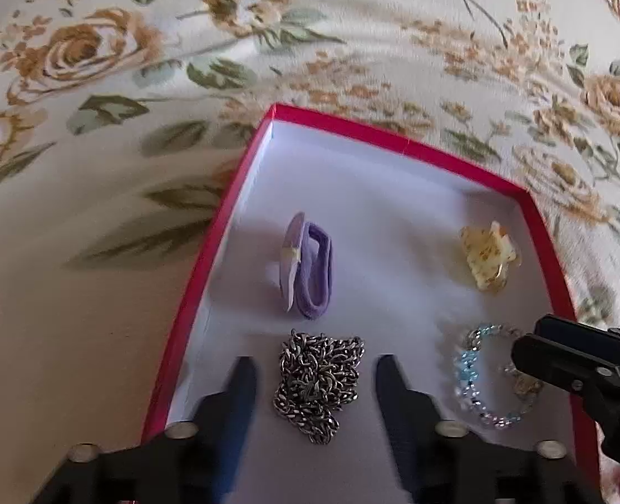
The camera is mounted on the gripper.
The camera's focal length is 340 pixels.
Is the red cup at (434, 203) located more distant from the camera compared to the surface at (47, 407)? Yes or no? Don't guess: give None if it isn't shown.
None
